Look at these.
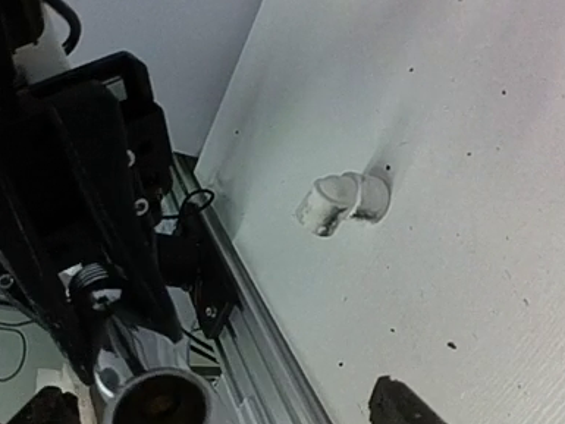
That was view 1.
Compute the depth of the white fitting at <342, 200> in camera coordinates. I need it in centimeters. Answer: 37 centimetres
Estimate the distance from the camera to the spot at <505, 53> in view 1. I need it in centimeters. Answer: 30 centimetres
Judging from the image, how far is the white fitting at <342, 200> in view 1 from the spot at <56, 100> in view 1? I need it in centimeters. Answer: 25 centimetres
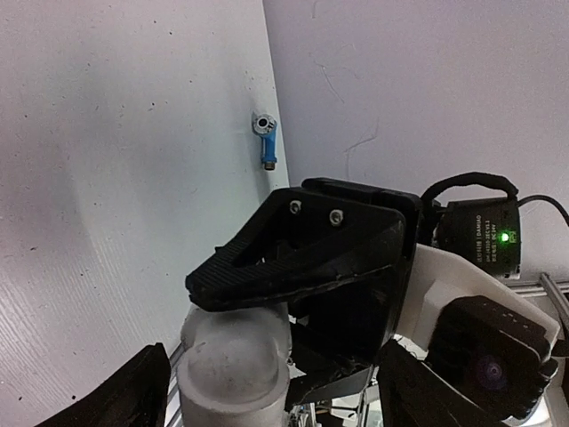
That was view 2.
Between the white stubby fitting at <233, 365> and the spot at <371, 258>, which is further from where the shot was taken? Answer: The spot at <371, 258>
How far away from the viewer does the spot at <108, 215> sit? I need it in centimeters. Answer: 24 centimetres
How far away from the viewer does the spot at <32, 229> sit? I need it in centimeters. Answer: 16 centimetres
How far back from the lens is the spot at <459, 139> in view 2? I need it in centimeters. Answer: 60 centimetres
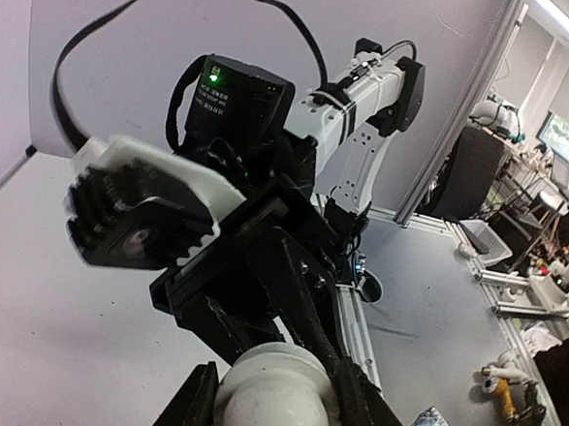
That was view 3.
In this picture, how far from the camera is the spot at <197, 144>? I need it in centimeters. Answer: 21 centimetres
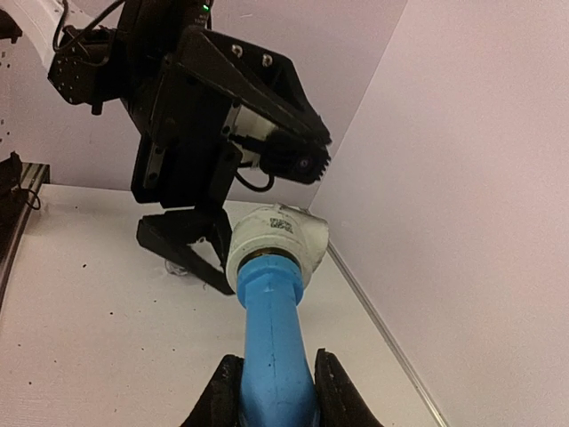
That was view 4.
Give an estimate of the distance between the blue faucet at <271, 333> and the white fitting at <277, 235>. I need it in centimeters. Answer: 5 centimetres
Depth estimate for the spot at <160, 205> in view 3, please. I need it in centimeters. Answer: 9 centimetres
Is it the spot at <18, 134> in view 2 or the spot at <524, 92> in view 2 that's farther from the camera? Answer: The spot at <524, 92> in view 2
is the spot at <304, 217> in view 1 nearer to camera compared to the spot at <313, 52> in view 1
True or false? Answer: True
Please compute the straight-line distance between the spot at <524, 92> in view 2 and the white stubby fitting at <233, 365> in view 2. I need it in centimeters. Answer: 79 centimetres
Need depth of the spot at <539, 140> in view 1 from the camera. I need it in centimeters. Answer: 28 centimetres
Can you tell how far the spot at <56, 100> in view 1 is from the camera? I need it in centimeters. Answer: 15 centimetres
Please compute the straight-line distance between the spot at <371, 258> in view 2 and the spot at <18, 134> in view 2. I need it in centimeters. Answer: 23 centimetres
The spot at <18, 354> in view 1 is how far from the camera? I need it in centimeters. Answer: 87 centimetres
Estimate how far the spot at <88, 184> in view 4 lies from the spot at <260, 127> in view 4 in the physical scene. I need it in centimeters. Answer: 62 centimetres
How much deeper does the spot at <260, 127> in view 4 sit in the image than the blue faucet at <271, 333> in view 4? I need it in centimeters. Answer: 13 centimetres
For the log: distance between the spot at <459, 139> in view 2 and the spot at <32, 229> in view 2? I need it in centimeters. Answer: 76 centimetres
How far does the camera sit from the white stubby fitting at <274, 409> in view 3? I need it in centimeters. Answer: 7 centimetres
